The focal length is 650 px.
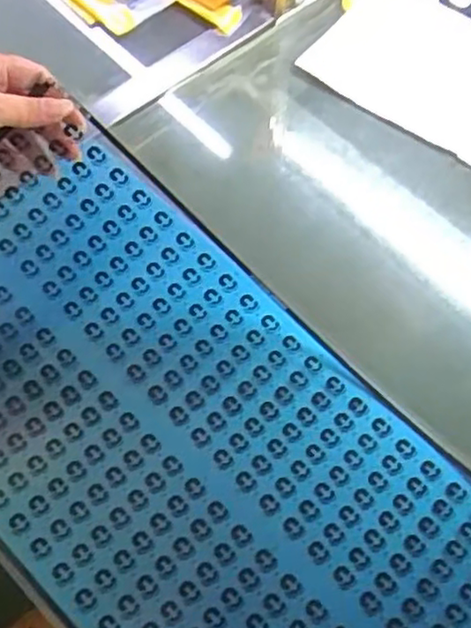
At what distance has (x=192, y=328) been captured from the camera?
0.501 meters

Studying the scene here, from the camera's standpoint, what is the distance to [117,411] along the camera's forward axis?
1.589 ft

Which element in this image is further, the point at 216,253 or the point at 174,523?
the point at 216,253

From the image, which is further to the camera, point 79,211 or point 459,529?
point 79,211

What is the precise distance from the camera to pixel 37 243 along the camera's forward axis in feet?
1.655

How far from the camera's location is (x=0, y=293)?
0.505 meters

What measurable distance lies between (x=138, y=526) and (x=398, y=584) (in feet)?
0.585

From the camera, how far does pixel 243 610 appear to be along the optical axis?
427 millimetres

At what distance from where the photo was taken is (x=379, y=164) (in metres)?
0.589

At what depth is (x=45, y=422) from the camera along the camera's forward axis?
48.3 centimetres

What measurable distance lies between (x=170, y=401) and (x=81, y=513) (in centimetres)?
9.7

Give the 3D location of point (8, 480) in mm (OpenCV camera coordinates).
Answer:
(-157, 115, 465)

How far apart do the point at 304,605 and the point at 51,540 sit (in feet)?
0.570

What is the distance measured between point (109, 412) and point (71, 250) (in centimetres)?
12.7

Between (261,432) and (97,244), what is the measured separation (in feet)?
0.622

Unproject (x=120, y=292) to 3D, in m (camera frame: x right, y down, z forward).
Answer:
(-0.088, -0.017, 0.505)

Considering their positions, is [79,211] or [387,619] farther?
[79,211]

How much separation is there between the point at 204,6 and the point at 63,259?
0.333m

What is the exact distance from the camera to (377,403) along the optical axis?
1.598 ft

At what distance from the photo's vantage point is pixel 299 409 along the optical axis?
0.484 meters

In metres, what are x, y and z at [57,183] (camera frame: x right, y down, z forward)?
(-0.134, -0.099, 0.499)
